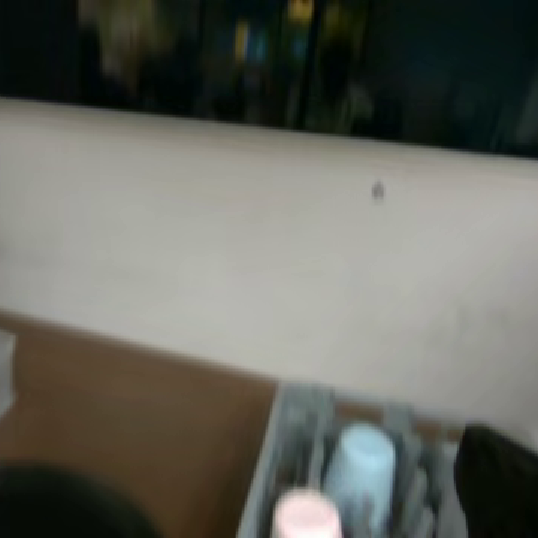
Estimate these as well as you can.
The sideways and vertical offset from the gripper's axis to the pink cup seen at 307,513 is 7 centimeters right and 30 centimeters down.
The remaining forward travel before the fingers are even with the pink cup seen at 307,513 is 22 centimeters.
